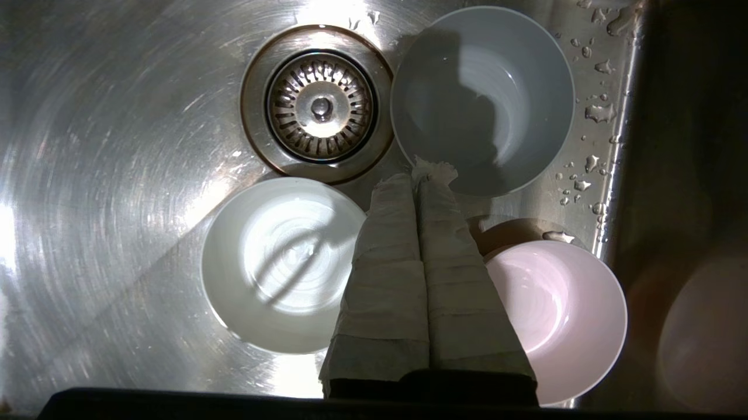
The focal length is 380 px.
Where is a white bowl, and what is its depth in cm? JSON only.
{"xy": [287, 226], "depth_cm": 29.3}
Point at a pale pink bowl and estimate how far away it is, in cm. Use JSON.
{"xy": [557, 284], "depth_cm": 32.7}
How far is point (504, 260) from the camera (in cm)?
31.4
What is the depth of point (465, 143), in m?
0.296
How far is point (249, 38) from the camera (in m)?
0.278
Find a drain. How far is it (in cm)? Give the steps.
Position in the image: (320, 109)
Edges: (320, 52), (320, 160)
Apparent size = 160 − 52 = 108 px
Real size ≈ 8.2 cm
Depth = focal length × real size ÷ apparent size = 380 × 8.2 ÷ 108 = 28.9 cm
